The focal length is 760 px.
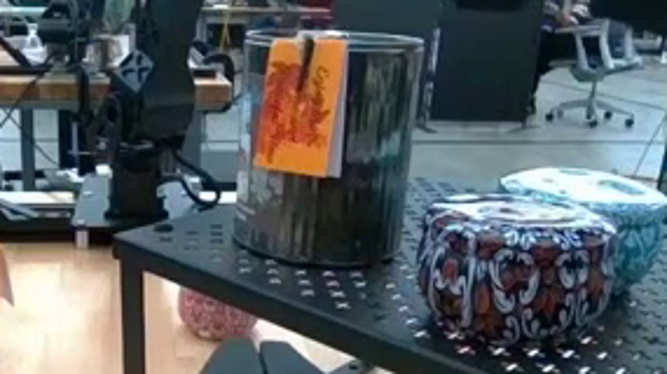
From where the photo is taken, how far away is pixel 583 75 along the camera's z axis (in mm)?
4120

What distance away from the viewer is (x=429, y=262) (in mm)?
294

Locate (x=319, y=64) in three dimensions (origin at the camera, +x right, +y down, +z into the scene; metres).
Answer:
(-0.007, -0.050, 0.322)

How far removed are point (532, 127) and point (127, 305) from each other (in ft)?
12.246

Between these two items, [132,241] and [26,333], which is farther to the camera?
[26,333]

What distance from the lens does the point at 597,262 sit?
0.935 ft

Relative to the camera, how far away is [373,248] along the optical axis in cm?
34.2

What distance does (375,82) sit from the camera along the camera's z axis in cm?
32.5

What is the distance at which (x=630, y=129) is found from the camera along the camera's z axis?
3.916m

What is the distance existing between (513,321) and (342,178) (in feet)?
0.303

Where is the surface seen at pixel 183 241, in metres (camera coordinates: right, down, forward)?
(-0.070, 0.026, 0.349)

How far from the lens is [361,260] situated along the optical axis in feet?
1.116

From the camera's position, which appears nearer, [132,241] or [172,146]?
[132,241]

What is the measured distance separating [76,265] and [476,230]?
0.479 metres

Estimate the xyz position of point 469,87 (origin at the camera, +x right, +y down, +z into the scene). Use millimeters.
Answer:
(607, -454, 3752)

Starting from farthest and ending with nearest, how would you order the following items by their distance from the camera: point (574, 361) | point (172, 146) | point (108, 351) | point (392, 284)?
point (172, 146) > point (108, 351) > point (392, 284) > point (574, 361)

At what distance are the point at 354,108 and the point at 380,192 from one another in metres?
0.039

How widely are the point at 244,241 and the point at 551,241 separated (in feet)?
0.446

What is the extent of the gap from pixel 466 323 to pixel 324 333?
0.052 meters

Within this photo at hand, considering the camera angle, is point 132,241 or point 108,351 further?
point 108,351

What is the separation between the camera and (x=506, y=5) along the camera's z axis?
1.204ft

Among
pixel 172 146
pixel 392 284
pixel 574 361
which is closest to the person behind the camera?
pixel 574 361

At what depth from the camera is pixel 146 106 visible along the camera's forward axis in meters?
0.679
